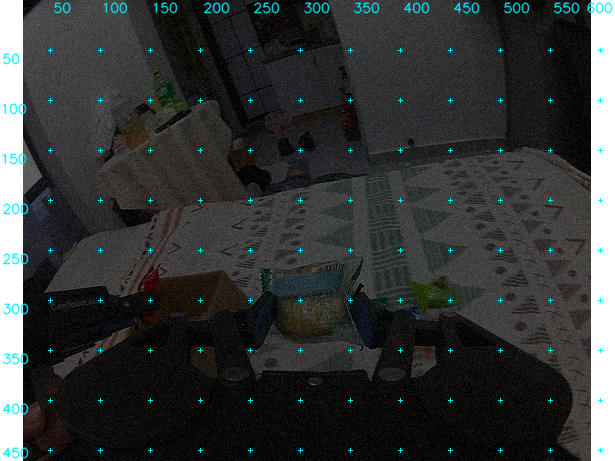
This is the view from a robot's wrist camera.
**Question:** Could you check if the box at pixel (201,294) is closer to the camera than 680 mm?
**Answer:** yep

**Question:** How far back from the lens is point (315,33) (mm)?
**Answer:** 2284 mm

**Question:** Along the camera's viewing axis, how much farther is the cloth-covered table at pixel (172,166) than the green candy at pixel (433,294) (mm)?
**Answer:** 490 mm

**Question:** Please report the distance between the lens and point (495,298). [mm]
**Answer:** 284 mm

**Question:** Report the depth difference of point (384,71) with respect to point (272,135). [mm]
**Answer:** -1348 mm

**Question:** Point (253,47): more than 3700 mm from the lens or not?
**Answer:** nope

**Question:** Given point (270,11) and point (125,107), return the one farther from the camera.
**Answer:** point (270,11)

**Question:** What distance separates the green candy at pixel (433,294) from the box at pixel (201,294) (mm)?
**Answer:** 330 mm

